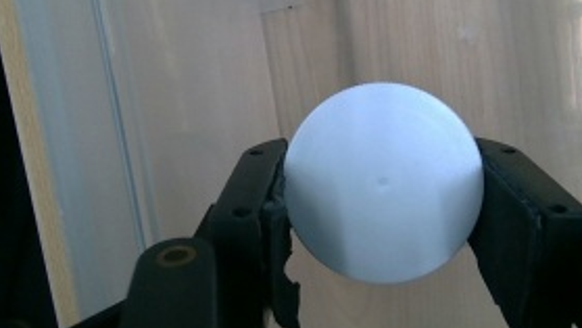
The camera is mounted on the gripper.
How much jaw opening does the white ball require? I need it in mm.
=> 39 millimetres
